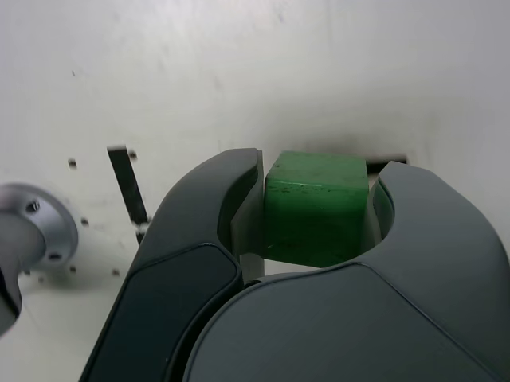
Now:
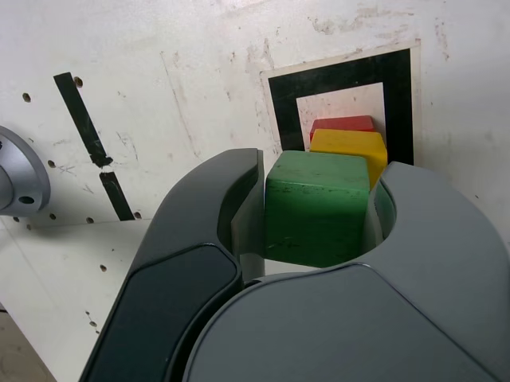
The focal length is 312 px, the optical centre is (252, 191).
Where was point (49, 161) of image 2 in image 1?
[82, 220]
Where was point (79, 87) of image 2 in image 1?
[132, 159]
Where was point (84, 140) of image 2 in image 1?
[127, 203]
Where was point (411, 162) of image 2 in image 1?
hidden
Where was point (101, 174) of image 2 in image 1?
[138, 232]
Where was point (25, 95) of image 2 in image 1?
[71, 162]
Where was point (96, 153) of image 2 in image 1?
[136, 214]
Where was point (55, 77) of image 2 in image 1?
[108, 148]
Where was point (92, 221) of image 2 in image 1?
[117, 274]
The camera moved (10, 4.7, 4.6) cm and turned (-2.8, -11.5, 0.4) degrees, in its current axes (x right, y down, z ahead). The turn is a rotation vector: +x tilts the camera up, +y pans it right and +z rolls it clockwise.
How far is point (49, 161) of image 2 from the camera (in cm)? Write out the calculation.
Same point in image 1: (82, 220)
Lens distortion: small
Corrected for the turn = (82, 220) rotated by (2.8, 11.5, -0.4) degrees = (157, 204)
Disparity in x = 157 - 49 = 108 px
Pixels from centre = 157 - 252 = -95 px
Depth = (focal length × move right - pixels from centre × move ahead) / disparity = (312 × 10 - (-95) × 4.6) / 108 = (3120 - (-437)) / 108 = 3557 / 108 = 32.9 cm
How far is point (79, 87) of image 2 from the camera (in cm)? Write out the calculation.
Same point in image 1: (132, 159)
Lens distortion: small
Corrected for the turn = (132, 159) rotated by (2.8, 11.5, -0.4) degrees = (199, 146)
Disparity in x = 199 - 79 = 120 px
Pixels from centre = 199 - 252 = -53 px
Depth = (focal length × move right - pixels from centre × move ahead) / disparity = (312 × 10 - (-53) × 4.6) / 120 = (3120 - (-243.8)) / 120 = 3363.8 / 120 = 28.0 cm
